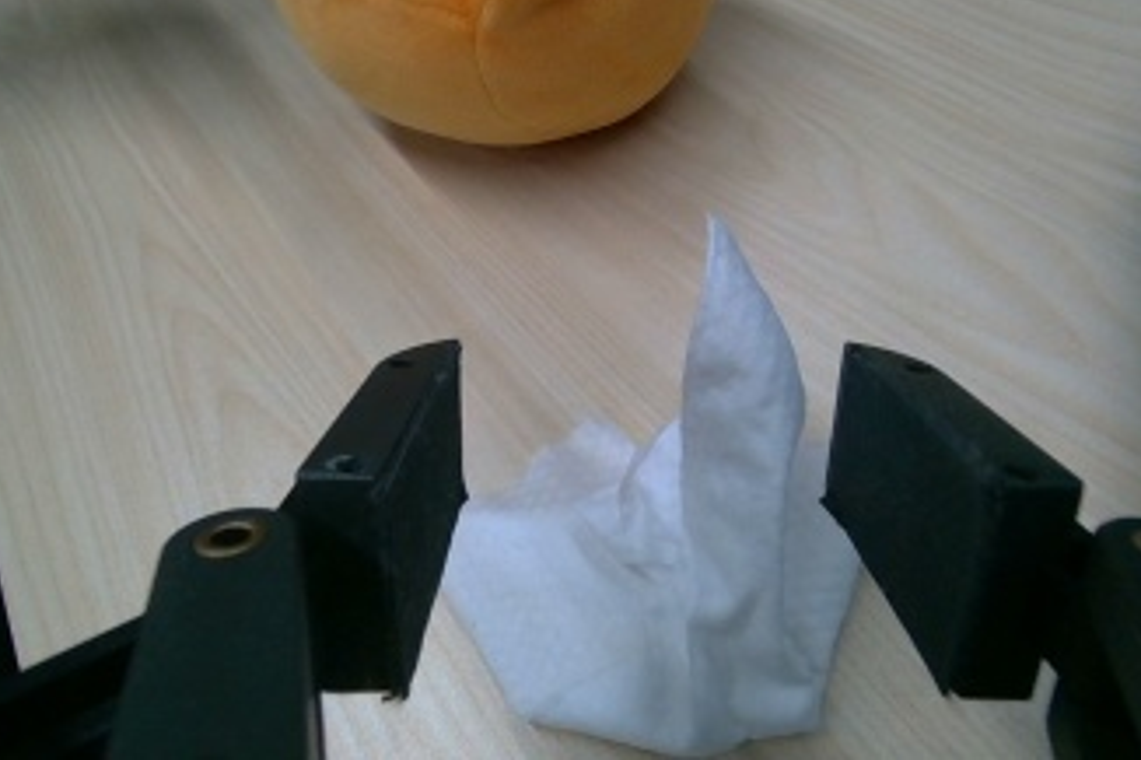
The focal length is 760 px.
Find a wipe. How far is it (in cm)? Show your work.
Location: (652, 572)
Edge pixels: (577, 431), (831, 651)
Size in the image = sqrt((831 - 577)^2 + (651 - 431)^2) = 336 px
Physical size: about 7.3 cm
Distance from the camera = focal length * physical size / size in the image = 760 * 7.3 / 336 = 16.5 cm
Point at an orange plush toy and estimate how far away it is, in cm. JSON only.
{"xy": [505, 33], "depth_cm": 18.5}
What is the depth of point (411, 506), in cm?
7.9
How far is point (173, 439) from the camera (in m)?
0.208
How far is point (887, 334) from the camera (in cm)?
18.8
